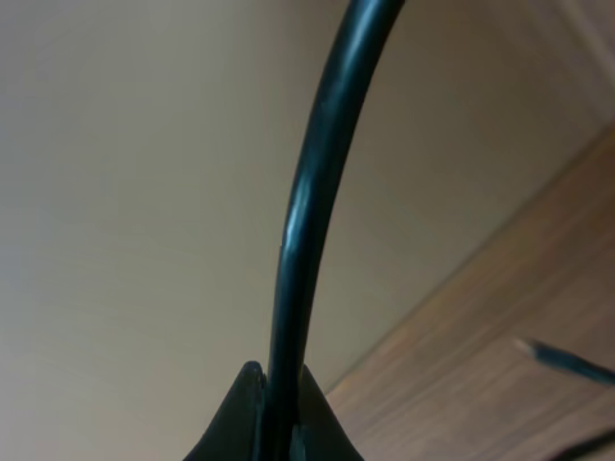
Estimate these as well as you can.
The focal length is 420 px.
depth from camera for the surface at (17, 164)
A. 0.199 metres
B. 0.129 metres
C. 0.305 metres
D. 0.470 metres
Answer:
D
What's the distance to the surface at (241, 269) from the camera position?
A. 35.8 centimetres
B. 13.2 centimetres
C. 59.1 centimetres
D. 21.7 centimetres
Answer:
C
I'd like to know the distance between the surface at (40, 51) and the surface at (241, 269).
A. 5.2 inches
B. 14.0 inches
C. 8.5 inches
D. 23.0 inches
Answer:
B
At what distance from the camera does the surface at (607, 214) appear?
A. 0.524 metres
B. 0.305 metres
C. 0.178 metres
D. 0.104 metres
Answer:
A
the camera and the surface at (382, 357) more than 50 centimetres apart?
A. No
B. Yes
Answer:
B
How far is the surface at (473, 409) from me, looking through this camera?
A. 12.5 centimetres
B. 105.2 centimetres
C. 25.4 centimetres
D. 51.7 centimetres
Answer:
D
